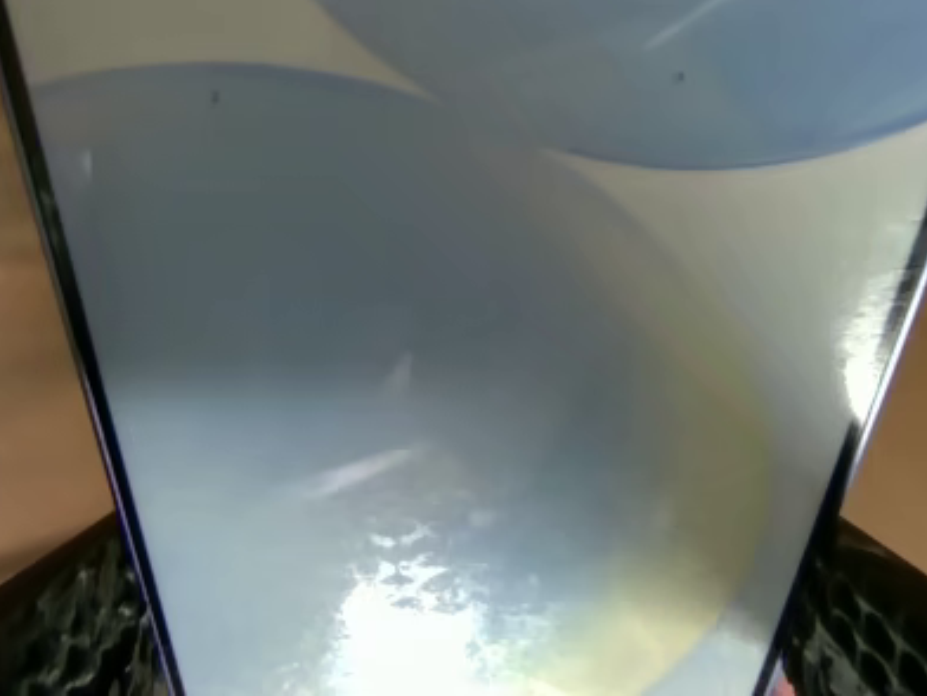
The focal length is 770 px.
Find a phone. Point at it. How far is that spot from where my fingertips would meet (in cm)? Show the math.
Where the fingertips would meet: pixel (484, 543), depth ≈ 9.5 cm
Phone: pixel (497, 119), depth ≈ 6.1 cm
Ahead = object depth - fingertip depth = 6.1 - 9.5 = -3.4 cm
Right of the fingertips ≈ 0.1 cm
Down from the fingertips ≈ -4.6 cm
Total distance = √(ahead² + right² + down²) = √((-3.4)² + 0.1² + (-4.6)²) = 5.7 cm
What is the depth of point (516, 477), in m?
0.08
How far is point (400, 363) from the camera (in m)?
0.07
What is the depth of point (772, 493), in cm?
8.0
